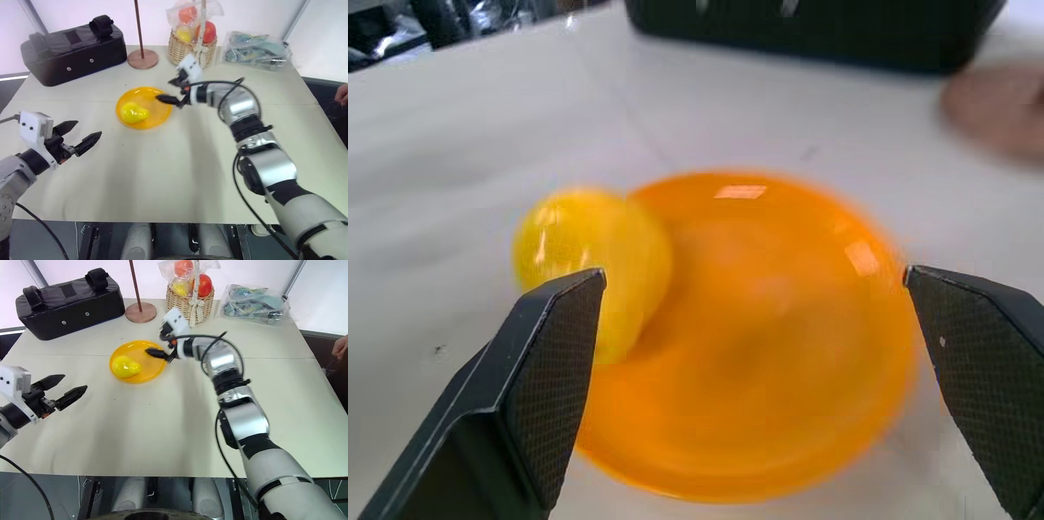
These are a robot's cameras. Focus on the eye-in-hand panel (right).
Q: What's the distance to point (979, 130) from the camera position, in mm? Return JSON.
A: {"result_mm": 333}
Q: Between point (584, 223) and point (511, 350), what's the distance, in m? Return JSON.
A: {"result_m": 0.138}
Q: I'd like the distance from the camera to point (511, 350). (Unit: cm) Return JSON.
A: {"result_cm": 6.5}
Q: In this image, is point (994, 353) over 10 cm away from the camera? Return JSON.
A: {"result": false}
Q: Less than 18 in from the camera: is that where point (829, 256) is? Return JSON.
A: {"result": true}
